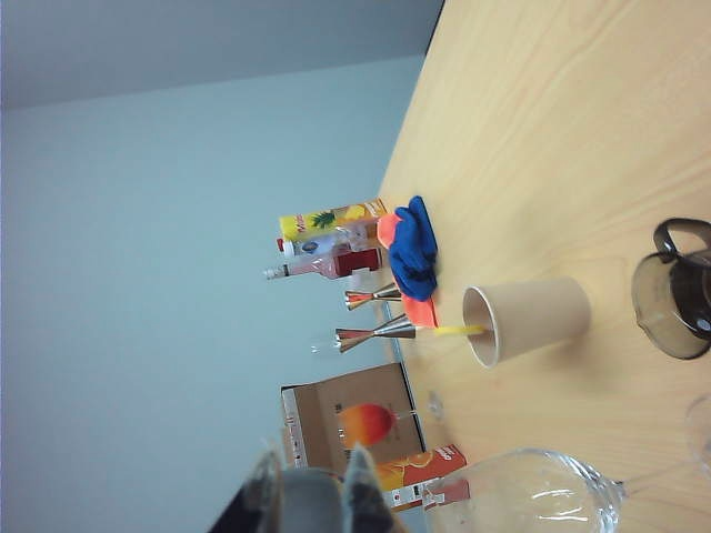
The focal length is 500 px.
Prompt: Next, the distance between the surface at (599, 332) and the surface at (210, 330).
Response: Close to 1.80 meters.

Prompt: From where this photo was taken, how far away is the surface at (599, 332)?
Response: 0.44 meters from the camera.

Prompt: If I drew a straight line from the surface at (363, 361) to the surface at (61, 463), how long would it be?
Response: Estimated: 1.15 meters.

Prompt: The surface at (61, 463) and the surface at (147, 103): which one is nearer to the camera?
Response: I'd say the surface at (61, 463).

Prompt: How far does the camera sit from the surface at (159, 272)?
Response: Looks like 2.07 meters.

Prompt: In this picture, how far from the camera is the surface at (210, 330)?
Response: It's 2.03 meters away.

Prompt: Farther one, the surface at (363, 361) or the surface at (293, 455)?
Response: It would be the surface at (363, 361).

